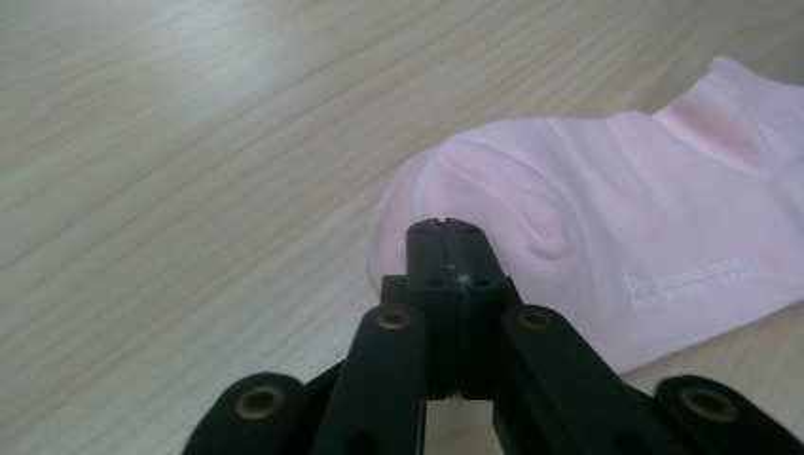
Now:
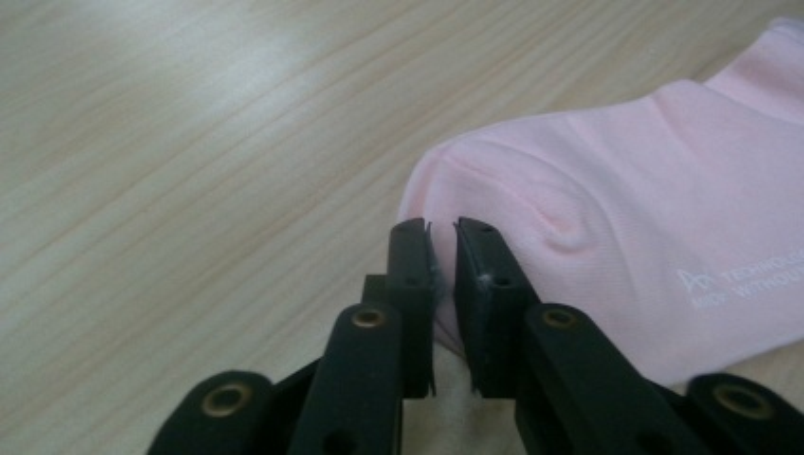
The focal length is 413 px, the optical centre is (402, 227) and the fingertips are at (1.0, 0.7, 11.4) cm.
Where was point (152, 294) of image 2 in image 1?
[149, 308]
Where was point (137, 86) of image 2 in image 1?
[124, 78]
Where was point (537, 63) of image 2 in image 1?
[526, 97]
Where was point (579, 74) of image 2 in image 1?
[563, 112]
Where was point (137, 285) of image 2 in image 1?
[133, 298]
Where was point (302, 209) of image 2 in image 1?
[300, 227]
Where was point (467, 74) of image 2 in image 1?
[462, 102]
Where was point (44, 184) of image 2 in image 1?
[23, 182]
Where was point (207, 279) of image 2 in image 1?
[206, 295]
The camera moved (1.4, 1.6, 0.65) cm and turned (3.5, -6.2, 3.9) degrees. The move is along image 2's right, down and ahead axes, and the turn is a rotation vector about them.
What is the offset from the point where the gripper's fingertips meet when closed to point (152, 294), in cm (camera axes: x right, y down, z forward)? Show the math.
In image 1: (149, 308)
Lens distortion: small
Without the rotation = (149, 308) rotated by (-3.5, 6.2, -3.9) degrees = (210, 344)
Disparity in x = 210 - 152 = 58 px
Pixels from centre = 210 - 402 = -192 px
Depth = (focal length * move right - pixels from centre * move ahead) / disparity = (413 * 1.4 - (-192) * 0.65) / 58 = (578.2 - (-124.8)) / 58 = 703 / 58 = 12.1 cm
Right of the camera = (x - centre x) * depth / focal length = (152 - 402) * 12.1 / 413 = -7.3 cm
Down from the camera = (y - centre y) * depth / focal length = (294 - 227) * 12.1 / 413 = 2.0 cm
From the fingertips = (right, down, depth) - fingertips = (-7.3, 2.0, 12.1) - (1.0, 0.7, 11.4) = (-8.3, 1.3, 0.7) cm
Between the fingers? no
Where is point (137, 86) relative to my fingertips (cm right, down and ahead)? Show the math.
In image 1: (124, 78)
Lens distortion: small
Without the rotation = (124, 78) rotated by (-3.5, 6.2, -3.9) degrees = (181, 130)
Disparity in x = 181 - 137 = 44 px
Pixels from centre = 181 - 402 = -221 px
Depth = (focal length * move right - pixels from centre * move ahead) / disparity = (413 * 1.4 - (-221) * 0.65) / 44 = (578.2 - (-143.65)) / 44 = 721.85 / 44 = 16.4 cm
Right of the camera = (x - centre x) * depth / focal length = (137 - 402) * 16.4 / 413 = -10.5 cm
Down from the camera = (y - centre y) * depth / focal length = (86 - 227) * 16.4 / 413 = -5.6 cm
From the fingertips = (right, down, depth) - fingertips = (-10.5, -5.6, 16.4) - (1.0, 0.7, 11.4) = (-11.5, -6.3, 5.0) cm
Between the fingers? no
